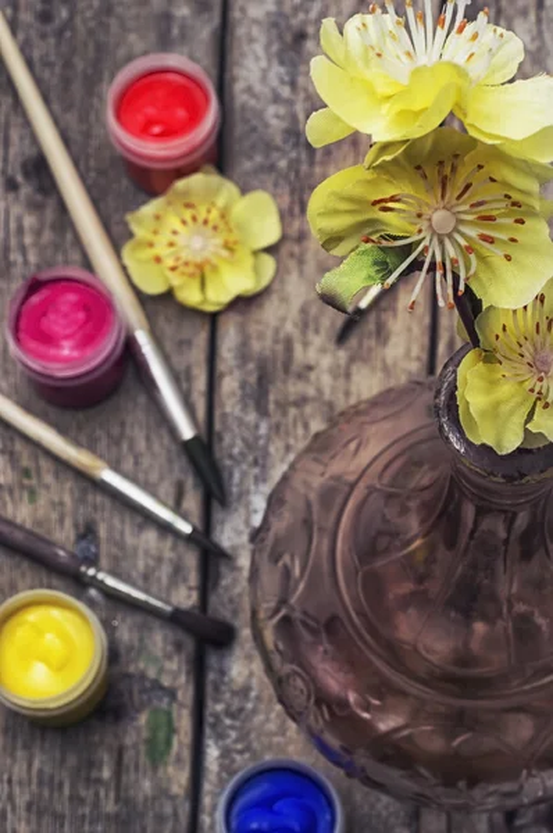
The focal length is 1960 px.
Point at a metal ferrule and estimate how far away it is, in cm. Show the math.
Pixel: (163, 383)
Edges: (135, 331), (191, 439)
Size in pixels = sqrt((191 - 135)^2 + (439 - 331)^2) = 122 px
Physical size: about 3.4 cm
Distance = focal length * physical size / size in pixels = 1960 * 3.4 / 122 = 54.6 cm
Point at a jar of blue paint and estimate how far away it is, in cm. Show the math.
Pixel: (279, 801)
Edges: (220, 801), (341, 803)
Size in pixels = sqrt((341 - 220)^2 + (803 - 801)^2) = 121 px
Physical size: about 3.2 cm
Distance = focal length * physical size / size in pixels = 1960 * 3.2 / 121 = 51.8 cm
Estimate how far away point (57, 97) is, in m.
0.578
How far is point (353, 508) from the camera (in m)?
0.467
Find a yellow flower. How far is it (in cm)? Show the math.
Pixel: (203, 242)
Edges: (122, 256), (281, 229)
Size in pixels = sqrt((281 - 122)^2 + (256 - 229)^2) = 161 px
Physical size: about 4.6 cm
Distance = focal length * physical size / size in pixels = 1960 * 4.6 / 161 = 56.0 cm
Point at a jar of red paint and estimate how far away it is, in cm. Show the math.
Pixel: (163, 120)
Edges: (161, 53), (166, 189)
Size in pixels = sqrt((166 - 161)^2 + (189 - 53)^2) = 136 px
Physical size: about 3.9 cm
Distance = focal length * physical size / size in pixels = 1960 * 3.9 / 136 = 56.2 cm
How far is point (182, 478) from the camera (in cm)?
54.9
